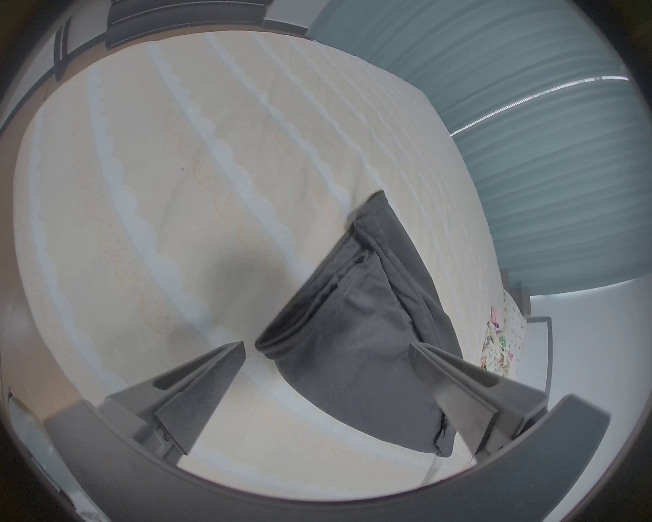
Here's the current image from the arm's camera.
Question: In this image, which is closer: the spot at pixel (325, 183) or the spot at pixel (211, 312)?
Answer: spot at pixel (211, 312)

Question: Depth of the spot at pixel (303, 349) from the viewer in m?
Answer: 0.119

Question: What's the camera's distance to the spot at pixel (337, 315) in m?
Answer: 0.137

